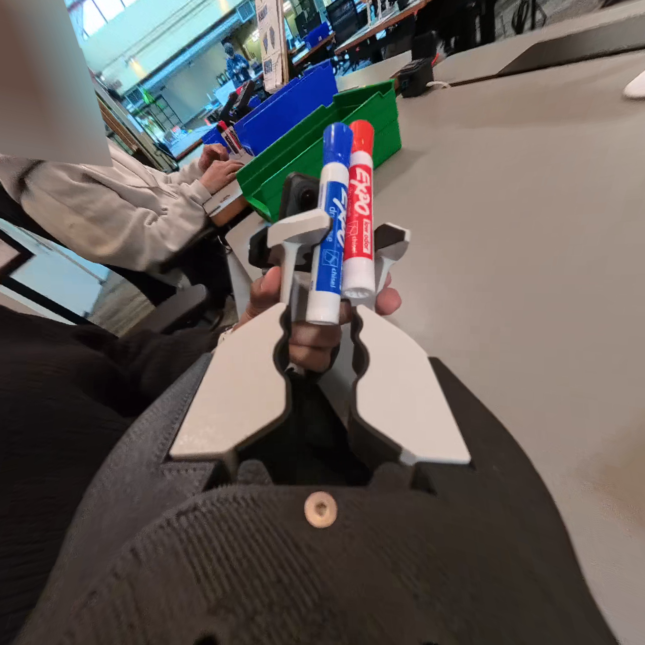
[INFO] distance from camera to the surface at (309,275): 188 mm.
[INFO] farther from viewpoint the surface at (589,251) vs the surface at (597,571): The surface at (589,251).
[INFO] the surface at (258,87) to the bench @ (523,209) dist: 6183 mm.
[INFO] the bench @ (523,209) or the surface at (258,87) farther away: The surface at (258,87).
[INFO] closer to viewer the surface at (354,465) vs the surface at (482,54): The surface at (354,465).
